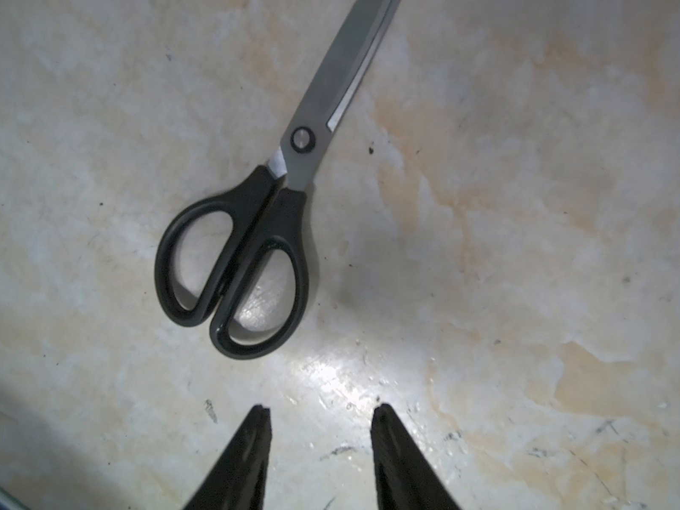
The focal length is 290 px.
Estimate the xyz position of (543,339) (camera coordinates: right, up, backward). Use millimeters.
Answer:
(86, -34, -124)

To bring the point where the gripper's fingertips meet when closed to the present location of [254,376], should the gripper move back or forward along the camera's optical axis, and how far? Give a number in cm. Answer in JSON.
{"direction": "forward", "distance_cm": 3.7}

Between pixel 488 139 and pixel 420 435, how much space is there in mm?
123

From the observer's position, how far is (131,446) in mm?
141

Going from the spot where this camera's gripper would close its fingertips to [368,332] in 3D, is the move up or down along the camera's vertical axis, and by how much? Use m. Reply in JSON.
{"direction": "up", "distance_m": 0.018}

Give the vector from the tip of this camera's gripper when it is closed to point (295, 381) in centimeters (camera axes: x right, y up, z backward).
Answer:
(-1.7, -0.4, -3.6)

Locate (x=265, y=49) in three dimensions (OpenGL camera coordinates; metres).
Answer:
(-0.030, 0.076, -0.111)

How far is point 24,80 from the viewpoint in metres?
0.12

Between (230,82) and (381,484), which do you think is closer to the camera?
(381,484)

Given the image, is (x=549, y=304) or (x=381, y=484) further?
(x=549, y=304)

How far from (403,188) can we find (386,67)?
0.143ft

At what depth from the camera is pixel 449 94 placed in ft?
0.36

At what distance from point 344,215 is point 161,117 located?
0.09 metres

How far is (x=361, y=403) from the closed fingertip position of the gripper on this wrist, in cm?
4.1

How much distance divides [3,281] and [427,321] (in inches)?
7.90

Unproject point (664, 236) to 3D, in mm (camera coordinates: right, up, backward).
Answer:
(126, 7, -116)

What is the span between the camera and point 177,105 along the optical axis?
115 millimetres

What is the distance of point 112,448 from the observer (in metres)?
0.14

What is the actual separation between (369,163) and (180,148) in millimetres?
80

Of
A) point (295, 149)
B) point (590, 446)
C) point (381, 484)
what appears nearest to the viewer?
point (381, 484)

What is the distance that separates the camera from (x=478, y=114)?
0.11 meters

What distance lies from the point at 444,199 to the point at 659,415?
0.13 meters

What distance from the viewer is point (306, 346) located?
0.13 metres

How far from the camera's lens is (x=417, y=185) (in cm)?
11.6

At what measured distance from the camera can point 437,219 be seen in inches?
4.65

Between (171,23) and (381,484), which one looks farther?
(171,23)

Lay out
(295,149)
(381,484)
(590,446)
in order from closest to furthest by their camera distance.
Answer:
1. (381,484)
2. (295,149)
3. (590,446)
